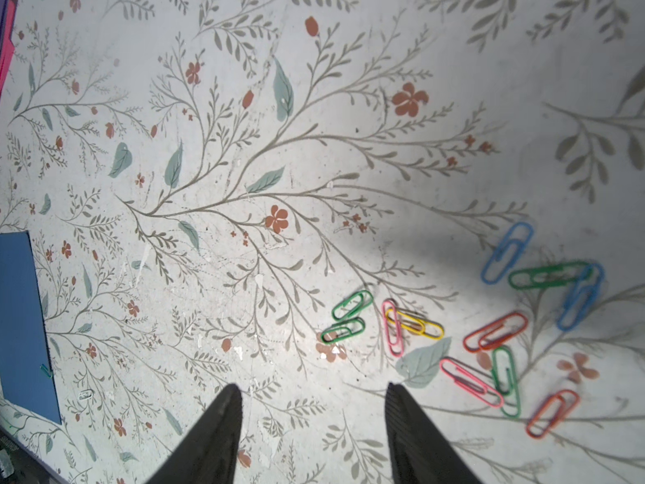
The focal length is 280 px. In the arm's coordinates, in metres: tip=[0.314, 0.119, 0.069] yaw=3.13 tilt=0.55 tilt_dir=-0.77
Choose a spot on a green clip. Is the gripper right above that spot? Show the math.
Green clip: at (343, 330)
Spot straight below the gripper: (364, 333)
Gap right in the image ≈ -0.012 m
Gap up in the image ≈ -0.001 m
Image right, in the arm's axes = (cos(yaw), sin(yaw)) = (cos(3.13), sin(3.13)) = (-1.000, 0.012)
Image up, in the arm's axes = (-sin(yaw), cos(yaw)) = (-0.012, -1.000)
Move = gap right · image right + gap up · image up = -0.012 · (-1.000, 0.012) + (-0.001) · (-0.012, -1.000) = (0.012, 0.001) m
Goal = tip + move = (0.314, 0.119) + (0.012, 0.001) = (0.326, 0.120) m
Length of the move = √(0.012² + 0.001²) = 0.012 m
Lined up (within 0.02 m)? 0.012 < 0.02, so yes
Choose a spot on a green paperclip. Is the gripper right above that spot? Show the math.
Green paperclip: at (539, 282)
Spot straight below the gripper: (364, 333)
Gap right in the image ≈ 0.074 m
Gap up in the image ≈ 0.034 m
Image right, in the arm's axes = (cos(yaw), sin(yaw)) = (cos(3.13), sin(3.13)) = (-1.000, 0.012)
Image up, in the arm's axes = (-sin(yaw), cos(yaw)) = (-0.012, -1.000)
Move = gap right · image right + gap up · image up = 0.074 · (-1.000, 0.012) + 0.034 · (-0.012, -1.000) = (-0.074, -0.033) m
Goal = tip + move = (0.314, 0.119) + (-0.074, -0.033) = (0.240, 0.086) m
Length of the move = √((-0.074)² + (-0.033)²) = 0.081 m
Lined up (within 0.02 m)? 0.081 ≥ 0.02, so no
